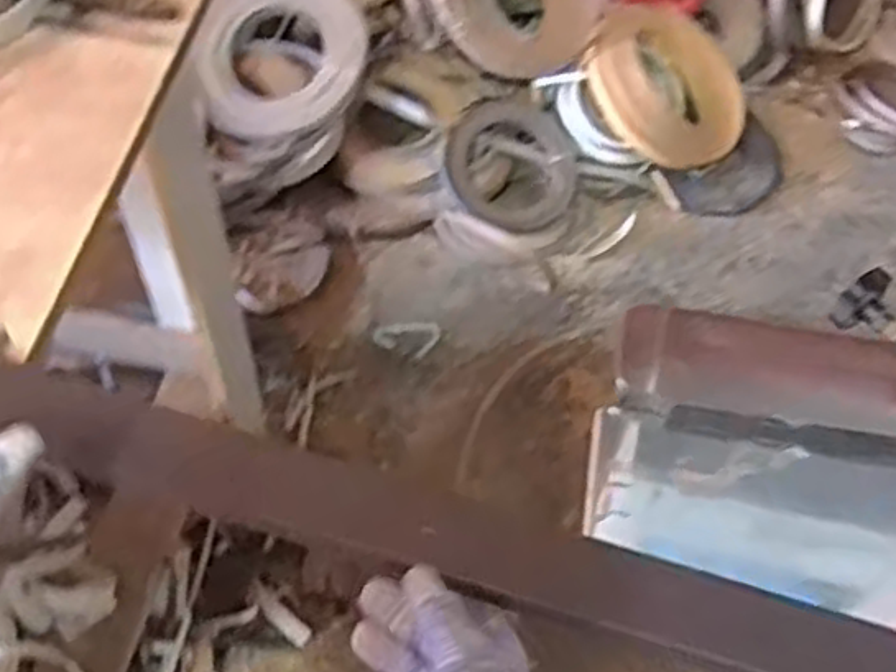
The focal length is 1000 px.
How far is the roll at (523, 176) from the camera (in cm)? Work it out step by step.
Endpoints: (510, 96), (510, 235)
Real size ≈ 23.7 cm
Size in pixels = 235 − 96 = 139 px
Distance from the camera = focal length × real size ÷ size in pixels = 1000 × 23.7 ÷ 139 = 170.5 cm
